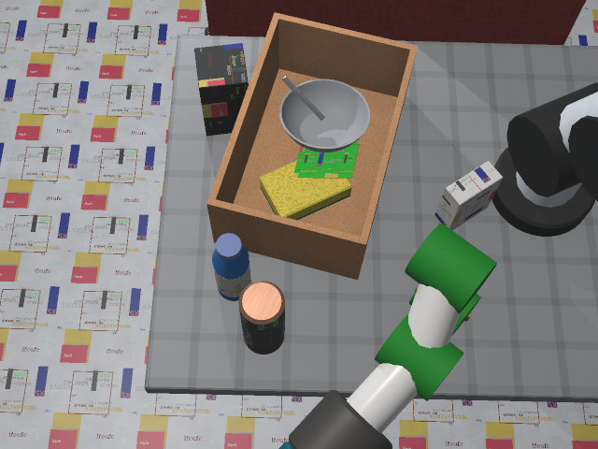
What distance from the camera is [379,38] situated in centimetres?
113.0

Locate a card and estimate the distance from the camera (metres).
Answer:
[326,163], 1.128 metres

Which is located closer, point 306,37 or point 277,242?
point 277,242

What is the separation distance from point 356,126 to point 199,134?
0.756 ft

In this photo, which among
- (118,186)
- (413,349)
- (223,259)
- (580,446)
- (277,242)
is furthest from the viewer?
(118,186)

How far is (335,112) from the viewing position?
115.6 centimetres

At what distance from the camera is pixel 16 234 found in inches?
78.44

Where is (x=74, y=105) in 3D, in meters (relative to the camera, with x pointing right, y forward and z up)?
(-0.572, 2.142, 0.303)

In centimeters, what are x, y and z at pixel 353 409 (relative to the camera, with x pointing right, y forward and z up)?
(4.5, 69.2, -15.2)

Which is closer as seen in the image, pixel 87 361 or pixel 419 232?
pixel 419 232

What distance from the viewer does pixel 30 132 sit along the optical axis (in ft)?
6.912

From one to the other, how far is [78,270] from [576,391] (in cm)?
125.1

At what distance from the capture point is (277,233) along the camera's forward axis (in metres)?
1.047

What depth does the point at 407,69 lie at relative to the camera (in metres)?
1.110

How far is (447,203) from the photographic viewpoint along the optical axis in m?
1.091

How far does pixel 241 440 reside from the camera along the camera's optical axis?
1806mm

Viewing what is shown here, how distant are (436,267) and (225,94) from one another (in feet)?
1.709

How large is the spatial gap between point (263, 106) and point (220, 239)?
0.939 ft
